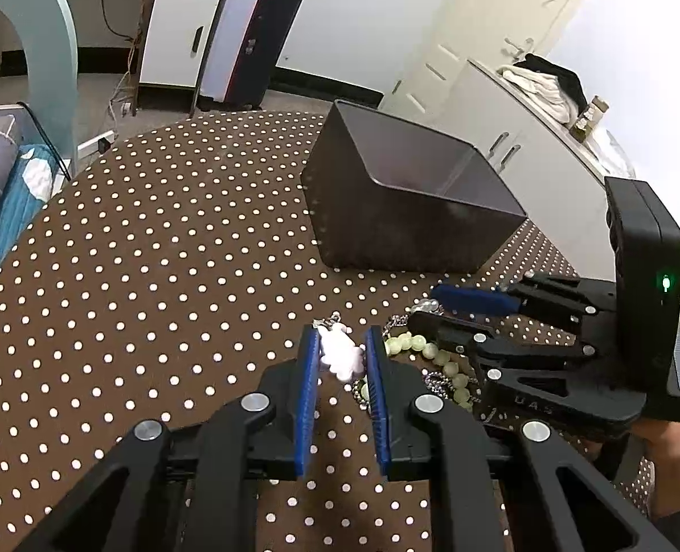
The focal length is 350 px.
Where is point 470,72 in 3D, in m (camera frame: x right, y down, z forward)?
(0.504, -0.775, 1.126)

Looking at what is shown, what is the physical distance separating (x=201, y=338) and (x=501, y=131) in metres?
1.207

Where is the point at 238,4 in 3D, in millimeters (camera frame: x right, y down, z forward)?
(-423, -1098, 1080)

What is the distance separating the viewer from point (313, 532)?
0.385ft

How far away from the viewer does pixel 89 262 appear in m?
0.146

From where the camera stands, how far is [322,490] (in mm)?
131

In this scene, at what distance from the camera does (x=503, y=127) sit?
1039mm

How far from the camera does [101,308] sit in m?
0.136

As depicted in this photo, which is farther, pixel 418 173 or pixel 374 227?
pixel 418 173

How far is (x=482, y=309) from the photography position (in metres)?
0.209

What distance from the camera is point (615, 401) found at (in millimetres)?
112

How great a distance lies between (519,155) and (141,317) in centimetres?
116.7

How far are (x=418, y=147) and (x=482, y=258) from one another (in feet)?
0.336

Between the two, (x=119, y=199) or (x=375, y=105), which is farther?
(x=375, y=105)

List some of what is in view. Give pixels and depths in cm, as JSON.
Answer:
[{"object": "brown polka-dot cloth", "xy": [140, 268], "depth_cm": 15.8}, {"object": "pale pink charm", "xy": [338, 353], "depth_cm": 12.6}, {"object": "beads", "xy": [407, 342], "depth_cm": 19.6}]

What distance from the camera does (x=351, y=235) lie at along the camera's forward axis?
0.197 m

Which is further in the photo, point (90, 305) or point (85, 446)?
point (90, 305)

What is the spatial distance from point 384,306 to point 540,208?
38.64 inches
